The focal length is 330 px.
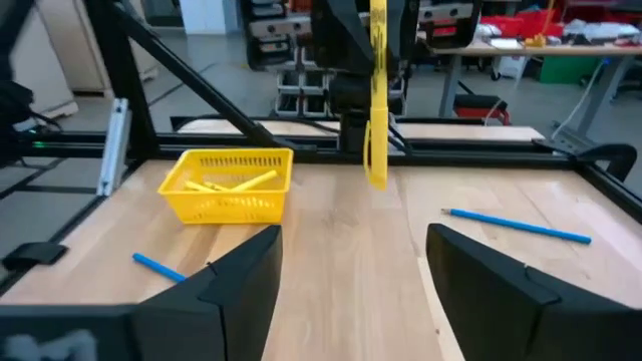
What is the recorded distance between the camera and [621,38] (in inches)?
84.32

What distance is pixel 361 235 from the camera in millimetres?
395

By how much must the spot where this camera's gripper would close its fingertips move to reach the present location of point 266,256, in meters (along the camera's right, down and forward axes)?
(-0.025, 0.001, -0.026)

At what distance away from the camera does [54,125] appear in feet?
2.012

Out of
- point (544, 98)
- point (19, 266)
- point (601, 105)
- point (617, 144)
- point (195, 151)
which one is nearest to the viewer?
point (19, 266)

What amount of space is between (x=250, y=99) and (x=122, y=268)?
2798mm

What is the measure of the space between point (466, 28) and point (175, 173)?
361mm

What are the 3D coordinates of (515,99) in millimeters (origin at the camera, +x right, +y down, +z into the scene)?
(2031, -862, 3385)

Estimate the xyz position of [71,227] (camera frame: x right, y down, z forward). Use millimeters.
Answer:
(-314, 57, 398)

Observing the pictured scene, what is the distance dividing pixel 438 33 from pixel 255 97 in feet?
9.529

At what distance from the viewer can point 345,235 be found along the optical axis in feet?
1.297

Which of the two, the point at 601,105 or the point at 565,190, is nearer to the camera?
the point at 565,190

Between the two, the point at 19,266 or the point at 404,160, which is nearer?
the point at 19,266

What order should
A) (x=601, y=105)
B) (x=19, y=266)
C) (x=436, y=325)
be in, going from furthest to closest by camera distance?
(x=601, y=105) > (x=19, y=266) > (x=436, y=325)

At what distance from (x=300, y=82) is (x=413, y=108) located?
126.6 cm

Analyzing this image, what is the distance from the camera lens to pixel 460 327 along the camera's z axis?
0.084m

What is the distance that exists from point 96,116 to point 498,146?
133.82 inches

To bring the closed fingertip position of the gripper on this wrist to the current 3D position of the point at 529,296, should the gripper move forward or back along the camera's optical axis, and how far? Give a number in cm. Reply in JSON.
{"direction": "back", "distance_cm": 4.9}

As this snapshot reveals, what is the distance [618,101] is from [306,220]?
4.571 m

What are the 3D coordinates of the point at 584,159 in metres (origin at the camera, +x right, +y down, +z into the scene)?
(0.421, -0.034, 0.514)

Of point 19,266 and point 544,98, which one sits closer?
point 19,266

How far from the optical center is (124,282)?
0.329 meters

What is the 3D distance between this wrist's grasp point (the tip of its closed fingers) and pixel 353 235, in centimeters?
29.1

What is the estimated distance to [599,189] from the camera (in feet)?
1.567

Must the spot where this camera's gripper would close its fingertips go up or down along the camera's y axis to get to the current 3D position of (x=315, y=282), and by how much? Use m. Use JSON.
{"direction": "down", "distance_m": 0.086}

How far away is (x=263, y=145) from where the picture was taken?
52.9 cm

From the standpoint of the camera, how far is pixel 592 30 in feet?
7.023
